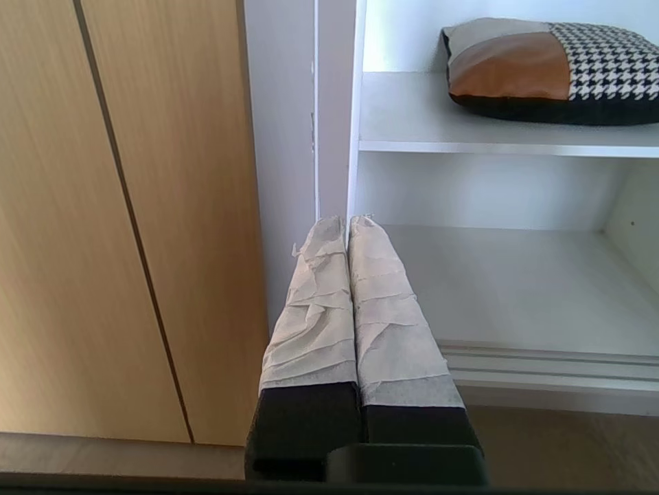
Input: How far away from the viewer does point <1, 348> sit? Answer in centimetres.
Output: 71.6 cm or so.
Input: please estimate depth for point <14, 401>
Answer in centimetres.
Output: 81.0 cm from the camera.
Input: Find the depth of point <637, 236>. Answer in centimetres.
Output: Approximately 118.3 cm.
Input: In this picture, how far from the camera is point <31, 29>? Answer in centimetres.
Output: Depth: 45.4 cm.
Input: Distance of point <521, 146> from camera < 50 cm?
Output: no
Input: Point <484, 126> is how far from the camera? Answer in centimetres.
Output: Approximately 83.7 cm.
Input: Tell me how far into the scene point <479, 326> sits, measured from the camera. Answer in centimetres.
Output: Looks like 107.5 cm.
